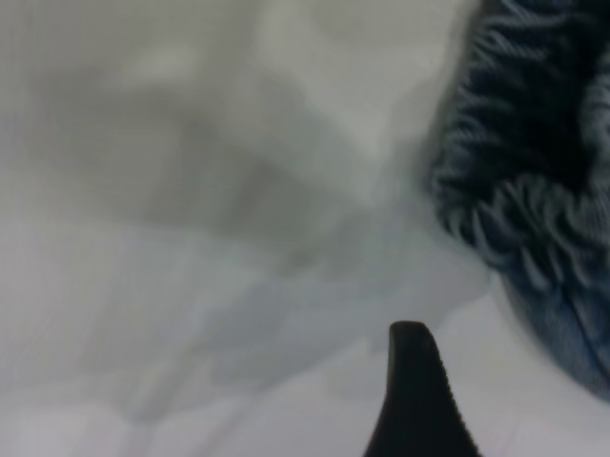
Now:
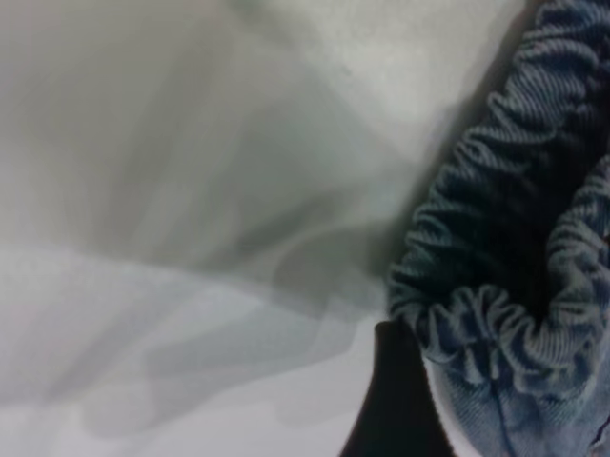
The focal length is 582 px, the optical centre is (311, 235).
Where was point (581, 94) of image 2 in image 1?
out of view
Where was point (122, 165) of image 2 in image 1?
[182, 108]
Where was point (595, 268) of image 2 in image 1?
out of view
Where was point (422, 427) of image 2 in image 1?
on the gripper
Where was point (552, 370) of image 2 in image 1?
[606, 248]
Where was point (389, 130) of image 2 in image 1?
[416, 51]
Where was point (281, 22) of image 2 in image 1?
out of view
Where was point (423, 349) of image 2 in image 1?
[480, 250]
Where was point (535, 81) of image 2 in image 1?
out of view
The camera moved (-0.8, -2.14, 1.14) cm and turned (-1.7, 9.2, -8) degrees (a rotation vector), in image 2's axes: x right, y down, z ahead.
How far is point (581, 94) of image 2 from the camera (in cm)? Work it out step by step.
Match in image 1: out of view, so can't triangulate
Depth ≈ 11.2 cm
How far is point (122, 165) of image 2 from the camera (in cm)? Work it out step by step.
Match in image 1: (182, 108)
Lens distortion: small
Corrected for the turn = (182, 108) rotated by (1.7, -9.2, 8) degrees = (100, 59)
Disparity in y = 59 - 165 = -106 px
Pixels from centre = 59 - 235 = -176 px
Depth = (focal length · move down - pixels from centre · move ahead) / disparity = (582 · (-2.14) - (-176) · 1.14) / (-106) = (-1245.48 - (-200.64)) / (-106) = -1044.84 / (-106) = 9.9 cm
